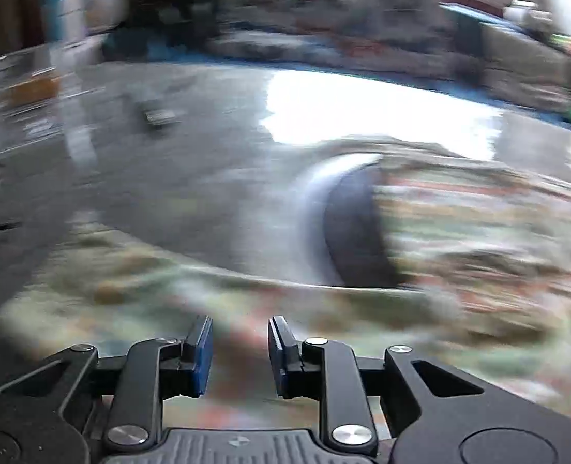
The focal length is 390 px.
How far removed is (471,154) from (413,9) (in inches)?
62.68

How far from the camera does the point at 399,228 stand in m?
0.293

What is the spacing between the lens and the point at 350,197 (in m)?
0.319

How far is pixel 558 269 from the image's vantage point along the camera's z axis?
27.4 centimetres

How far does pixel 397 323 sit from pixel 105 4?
4.264 meters

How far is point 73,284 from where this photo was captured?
211 mm

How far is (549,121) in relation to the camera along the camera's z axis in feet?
4.859

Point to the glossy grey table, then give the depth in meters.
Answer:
[145, 179], 0.306 meters

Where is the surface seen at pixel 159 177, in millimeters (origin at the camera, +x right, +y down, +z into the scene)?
(-105, -46, 309)

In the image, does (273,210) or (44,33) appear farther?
(44,33)

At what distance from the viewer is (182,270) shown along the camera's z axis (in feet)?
0.749

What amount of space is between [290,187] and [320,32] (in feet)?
5.274

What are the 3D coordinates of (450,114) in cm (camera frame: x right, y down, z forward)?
(23.8, -16.4, 49.5)

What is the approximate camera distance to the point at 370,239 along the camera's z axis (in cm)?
28.4

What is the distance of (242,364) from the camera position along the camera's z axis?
19.4 centimetres

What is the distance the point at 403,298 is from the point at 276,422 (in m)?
0.109

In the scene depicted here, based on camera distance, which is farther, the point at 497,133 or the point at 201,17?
the point at 201,17
